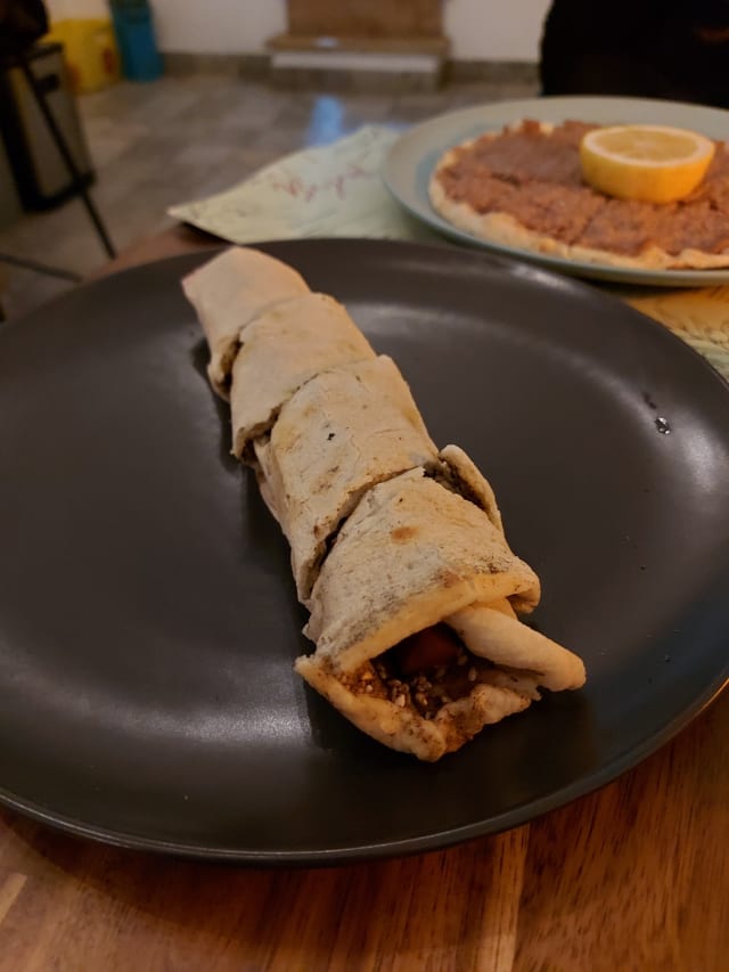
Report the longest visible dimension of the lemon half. 54 mm
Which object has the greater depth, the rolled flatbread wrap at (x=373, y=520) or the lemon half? the lemon half
